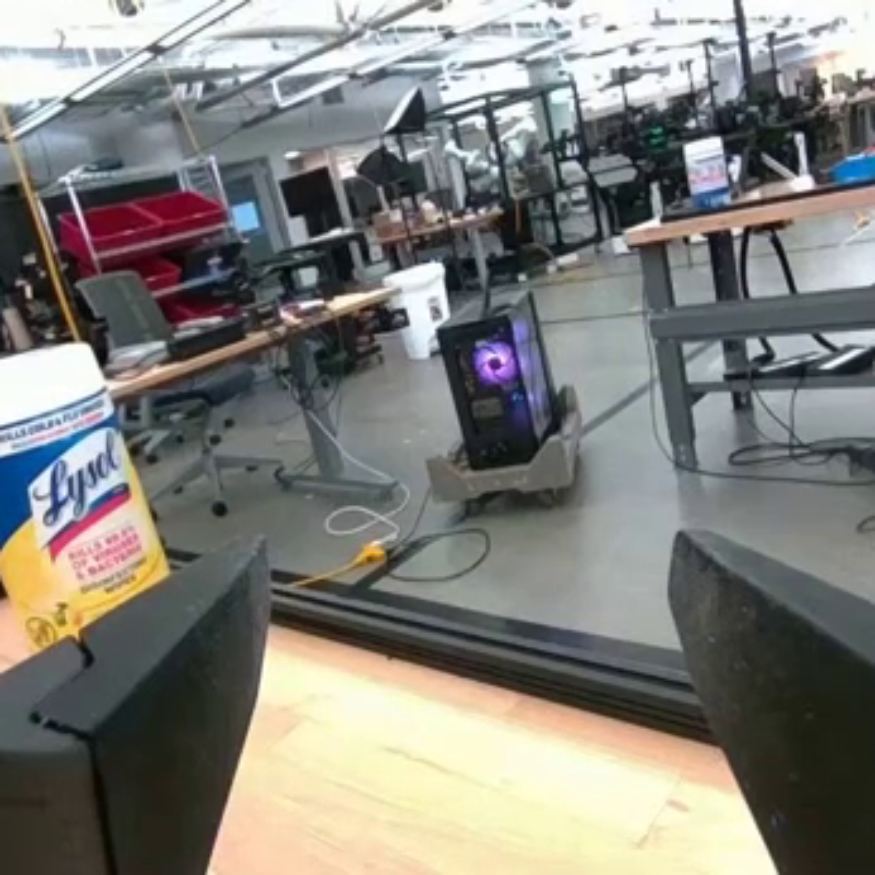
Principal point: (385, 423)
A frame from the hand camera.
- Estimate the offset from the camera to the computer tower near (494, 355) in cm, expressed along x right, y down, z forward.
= (31.9, -21.3, 250.9)
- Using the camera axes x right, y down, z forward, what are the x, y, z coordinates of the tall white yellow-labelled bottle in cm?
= (-22.2, -0.6, 50.3)
